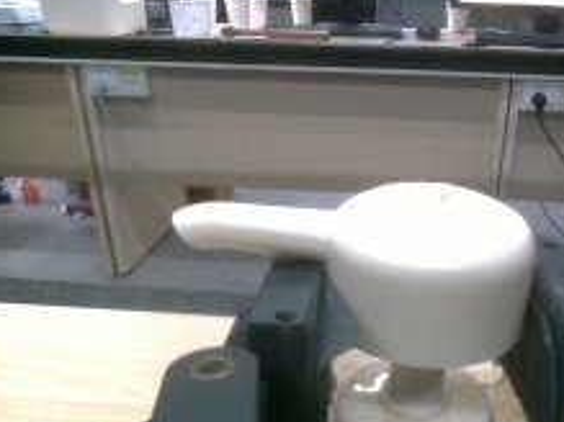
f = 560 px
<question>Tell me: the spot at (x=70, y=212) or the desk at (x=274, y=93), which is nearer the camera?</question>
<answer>The desk at (x=274, y=93)</answer>
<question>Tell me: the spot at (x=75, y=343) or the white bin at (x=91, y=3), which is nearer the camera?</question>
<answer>The spot at (x=75, y=343)</answer>
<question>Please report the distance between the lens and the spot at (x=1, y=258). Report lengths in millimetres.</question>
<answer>Around 2130 millimetres</answer>
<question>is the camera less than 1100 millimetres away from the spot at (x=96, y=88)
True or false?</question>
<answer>False</answer>
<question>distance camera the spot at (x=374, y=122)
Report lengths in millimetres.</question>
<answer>Around 1583 millimetres</answer>
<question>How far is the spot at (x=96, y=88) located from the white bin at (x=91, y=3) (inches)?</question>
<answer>Around 8.9 inches</answer>
